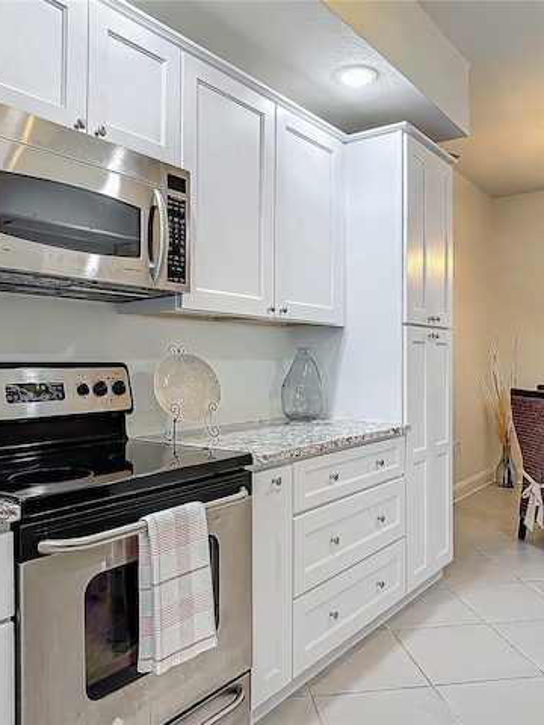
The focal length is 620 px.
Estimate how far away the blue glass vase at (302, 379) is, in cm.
294.3
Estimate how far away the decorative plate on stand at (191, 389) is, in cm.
232.2
